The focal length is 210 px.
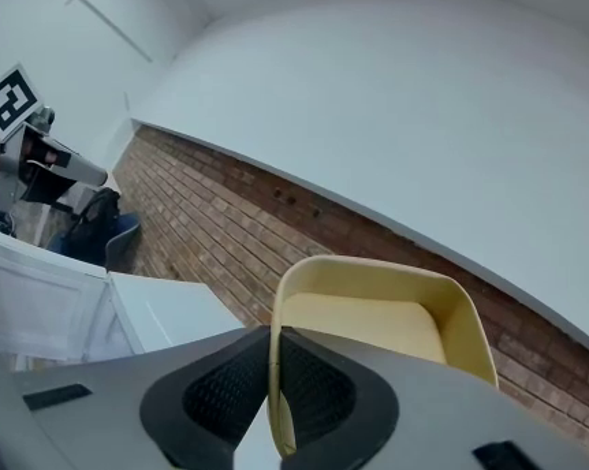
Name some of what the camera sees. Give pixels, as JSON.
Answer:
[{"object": "container", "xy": [381, 317]}]

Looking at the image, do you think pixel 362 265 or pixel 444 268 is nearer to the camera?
pixel 362 265

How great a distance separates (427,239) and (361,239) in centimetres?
22.0

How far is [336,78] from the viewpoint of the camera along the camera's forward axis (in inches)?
28.42

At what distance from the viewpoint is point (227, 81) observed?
1.070 m

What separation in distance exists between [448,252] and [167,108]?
2.016m

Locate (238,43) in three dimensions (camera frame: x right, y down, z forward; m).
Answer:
(-0.432, -1.541, 1.244)

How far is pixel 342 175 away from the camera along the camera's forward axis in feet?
1.982

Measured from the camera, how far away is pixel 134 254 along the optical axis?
1.191 metres

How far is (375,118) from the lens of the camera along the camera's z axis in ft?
2.005

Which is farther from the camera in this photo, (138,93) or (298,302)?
(138,93)

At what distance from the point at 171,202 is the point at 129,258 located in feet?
1.775

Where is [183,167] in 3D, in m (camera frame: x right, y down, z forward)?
(-0.733, -0.446, 1.223)

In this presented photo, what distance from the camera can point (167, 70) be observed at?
6.132 ft

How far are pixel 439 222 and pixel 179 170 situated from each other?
1.433 metres

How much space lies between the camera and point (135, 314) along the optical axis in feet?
0.912

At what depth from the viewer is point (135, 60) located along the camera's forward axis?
5.185ft

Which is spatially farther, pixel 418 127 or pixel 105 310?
pixel 418 127
